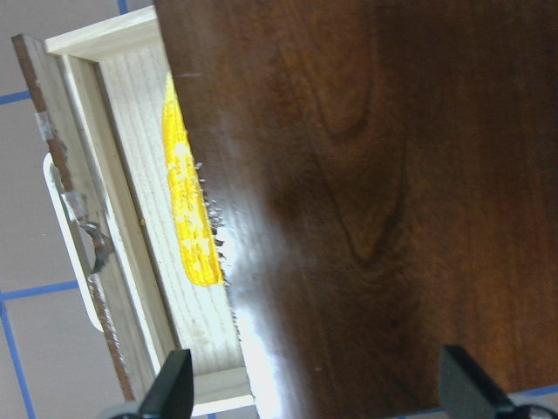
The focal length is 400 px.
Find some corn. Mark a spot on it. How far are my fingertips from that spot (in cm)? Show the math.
Where the fingertips would meet: pixel (312, 356), depth ≈ 16.0 cm
Corn: pixel (198, 252), depth ≈ 32.4 cm
Ahead = object depth − fingertip depth = 32.4 − 16.0 = 16.4 cm
Right of the fingertips ≈ -7.9 cm
Down from the fingertips ≈ -2.4 cm
Total distance = √(ahead² + right² + down²) = √(16.4² + (-7.9)² + (-2.4)²) = 18.4 cm
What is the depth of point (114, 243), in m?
0.340
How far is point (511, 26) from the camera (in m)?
0.258
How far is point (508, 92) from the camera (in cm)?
26.4
